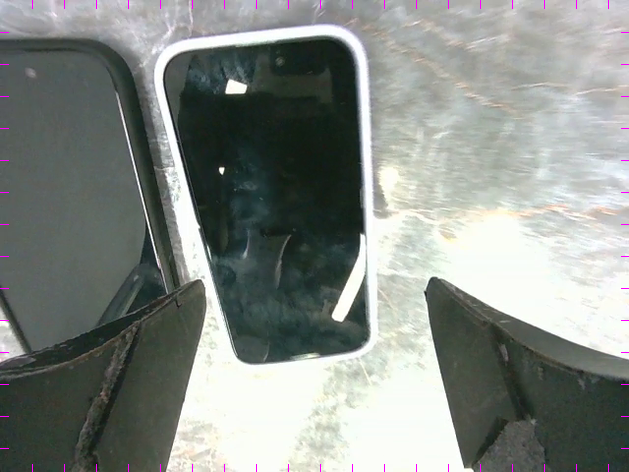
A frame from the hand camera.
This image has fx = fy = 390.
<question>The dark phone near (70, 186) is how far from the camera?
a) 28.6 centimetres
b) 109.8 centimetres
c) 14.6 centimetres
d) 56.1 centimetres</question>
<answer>c</answer>
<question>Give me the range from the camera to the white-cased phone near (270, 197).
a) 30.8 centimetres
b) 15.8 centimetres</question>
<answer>b</answer>
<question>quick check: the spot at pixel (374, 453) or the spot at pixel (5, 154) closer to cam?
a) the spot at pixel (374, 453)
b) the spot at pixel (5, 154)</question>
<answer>b</answer>
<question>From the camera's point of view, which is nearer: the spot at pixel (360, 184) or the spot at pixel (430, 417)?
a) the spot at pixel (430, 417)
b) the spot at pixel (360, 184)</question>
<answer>b</answer>
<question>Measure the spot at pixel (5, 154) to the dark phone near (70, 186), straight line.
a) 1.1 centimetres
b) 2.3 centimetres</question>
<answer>b</answer>
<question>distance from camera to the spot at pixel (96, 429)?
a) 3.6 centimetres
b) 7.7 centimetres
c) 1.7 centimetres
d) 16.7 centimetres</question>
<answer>b</answer>
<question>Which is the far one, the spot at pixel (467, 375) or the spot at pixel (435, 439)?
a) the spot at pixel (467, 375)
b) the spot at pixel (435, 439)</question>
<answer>b</answer>
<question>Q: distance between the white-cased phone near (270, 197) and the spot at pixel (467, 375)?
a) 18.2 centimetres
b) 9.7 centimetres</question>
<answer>b</answer>
